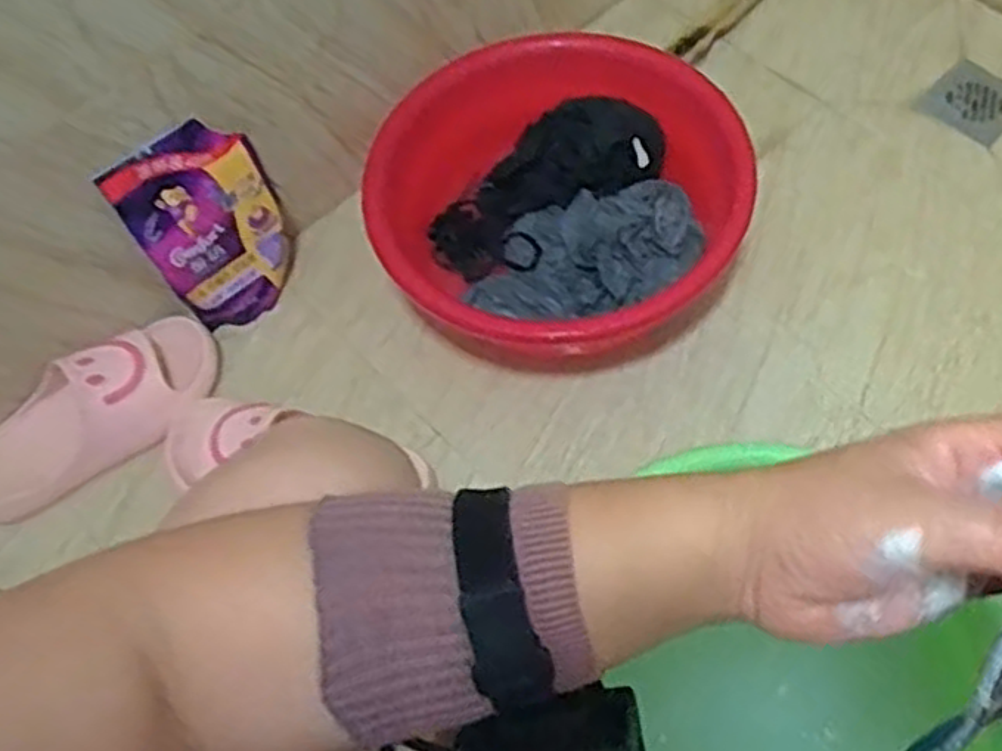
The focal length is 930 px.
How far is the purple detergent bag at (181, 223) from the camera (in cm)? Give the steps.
Endpoints: (157, 138), (271, 308)
Physical span ≈ 20.6 cm
Span in pixels = sqrt((271 - 157)^2 + (308 - 138)^2) = 205 px
Distance = focal length * physical span / span in pixels = 930 * 20.6 / 205 = 93.5 cm
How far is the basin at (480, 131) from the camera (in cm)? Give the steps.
Endpoints: (360, 199), (757, 199)
Physical span ≈ 40.6 cm
Span in pixels = 757 - 360 = 397 px
Distance = focal length * physical span / span in pixels = 930 * 40.6 / 397 = 95.1 cm
